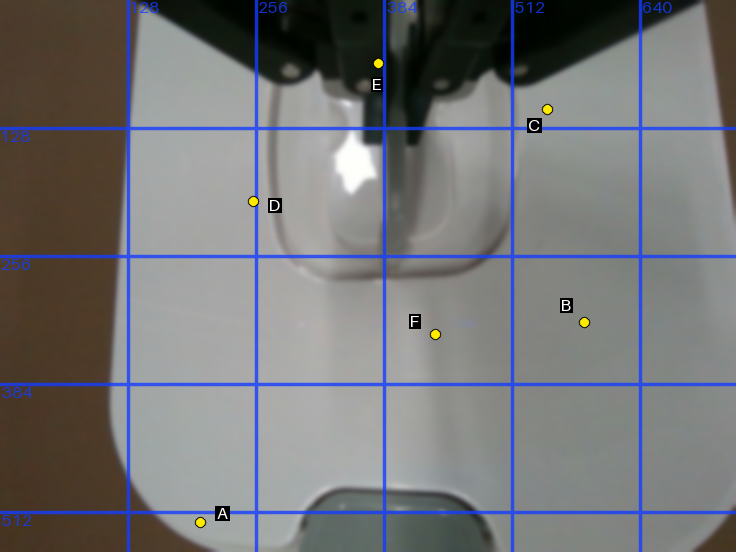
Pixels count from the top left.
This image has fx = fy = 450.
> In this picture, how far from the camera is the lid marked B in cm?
15.2 centimeters
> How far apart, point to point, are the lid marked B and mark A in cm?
15.4 centimeters
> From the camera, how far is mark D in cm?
18.0 centimeters
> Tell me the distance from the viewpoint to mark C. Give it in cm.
16.6 centimeters
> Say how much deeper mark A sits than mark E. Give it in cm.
5.2 centimeters
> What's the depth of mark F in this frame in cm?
16.1 centimeters
